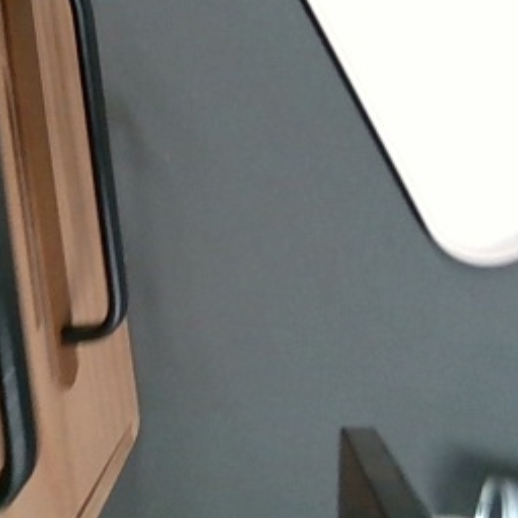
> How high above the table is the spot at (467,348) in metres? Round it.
0.00 metres
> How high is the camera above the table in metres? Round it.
0.47 metres
